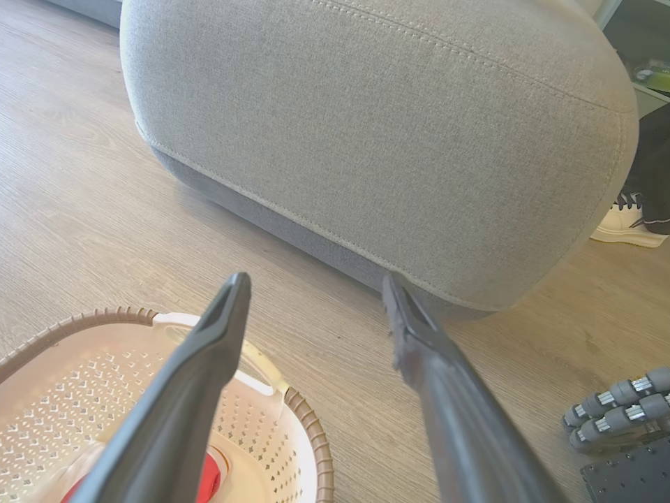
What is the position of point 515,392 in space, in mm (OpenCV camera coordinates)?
(238, 186, 460)

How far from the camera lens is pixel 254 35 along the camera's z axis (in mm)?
311

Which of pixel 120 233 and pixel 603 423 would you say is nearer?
pixel 603 423

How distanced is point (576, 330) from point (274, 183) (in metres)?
0.54

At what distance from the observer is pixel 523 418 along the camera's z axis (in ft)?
1.43

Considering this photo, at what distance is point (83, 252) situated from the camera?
461 millimetres

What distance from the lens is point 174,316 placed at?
250 millimetres

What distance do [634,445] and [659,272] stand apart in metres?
0.60

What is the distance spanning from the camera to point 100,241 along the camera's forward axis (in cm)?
48.0

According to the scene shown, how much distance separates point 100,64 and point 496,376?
109.4cm

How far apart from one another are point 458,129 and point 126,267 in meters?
0.44

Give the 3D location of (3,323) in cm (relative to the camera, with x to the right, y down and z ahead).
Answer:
(-38.0, 8.4, 37.4)

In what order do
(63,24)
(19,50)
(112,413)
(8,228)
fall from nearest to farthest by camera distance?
(112,413), (8,228), (19,50), (63,24)

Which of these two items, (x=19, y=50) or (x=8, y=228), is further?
(x=19, y=50)

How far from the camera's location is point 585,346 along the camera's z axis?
54.9 centimetres

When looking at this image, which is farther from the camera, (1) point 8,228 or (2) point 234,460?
(1) point 8,228

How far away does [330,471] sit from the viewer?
8.36 inches

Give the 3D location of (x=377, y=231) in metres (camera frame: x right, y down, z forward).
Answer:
(0.045, -0.022, 0.372)

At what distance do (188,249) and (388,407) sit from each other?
34.8cm

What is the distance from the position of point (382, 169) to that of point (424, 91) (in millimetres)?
76

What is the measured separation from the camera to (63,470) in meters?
0.28

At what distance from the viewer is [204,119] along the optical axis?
1.271 feet

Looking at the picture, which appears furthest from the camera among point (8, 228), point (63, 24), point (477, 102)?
point (63, 24)
